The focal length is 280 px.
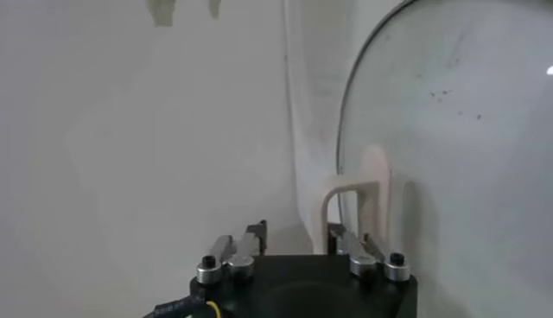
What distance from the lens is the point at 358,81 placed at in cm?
26.1

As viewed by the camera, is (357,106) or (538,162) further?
(357,106)

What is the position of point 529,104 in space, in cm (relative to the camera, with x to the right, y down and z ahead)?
(10.0, -2.3, 11.2)

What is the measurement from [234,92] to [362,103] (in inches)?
15.05

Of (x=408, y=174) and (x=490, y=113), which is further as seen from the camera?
(x=408, y=174)

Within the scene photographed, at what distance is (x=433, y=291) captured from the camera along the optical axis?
7.34 inches

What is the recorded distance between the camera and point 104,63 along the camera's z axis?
541mm

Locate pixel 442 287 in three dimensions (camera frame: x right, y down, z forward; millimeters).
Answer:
(102, 79, 176)

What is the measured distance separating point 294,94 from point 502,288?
47.2 centimetres

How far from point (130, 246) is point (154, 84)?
1.223ft

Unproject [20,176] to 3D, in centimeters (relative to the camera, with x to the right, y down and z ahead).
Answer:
(-53.3, 3.1, 57.9)

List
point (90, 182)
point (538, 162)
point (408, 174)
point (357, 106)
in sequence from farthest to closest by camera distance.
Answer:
point (90, 182) → point (357, 106) → point (408, 174) → point (538, 162)

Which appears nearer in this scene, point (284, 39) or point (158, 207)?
point (284, 39)

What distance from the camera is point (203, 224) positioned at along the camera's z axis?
65.9cm

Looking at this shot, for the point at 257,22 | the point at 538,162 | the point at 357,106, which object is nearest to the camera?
the point at 538,162

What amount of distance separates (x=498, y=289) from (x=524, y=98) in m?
0.091

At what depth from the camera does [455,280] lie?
16.4 centimetres

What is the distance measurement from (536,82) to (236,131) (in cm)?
54.0

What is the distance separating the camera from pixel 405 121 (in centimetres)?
19.4

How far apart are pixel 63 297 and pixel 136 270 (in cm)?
18.2

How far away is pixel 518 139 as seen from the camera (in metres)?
0.118

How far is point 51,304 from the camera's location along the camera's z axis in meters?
0.663

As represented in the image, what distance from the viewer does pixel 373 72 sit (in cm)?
23.0
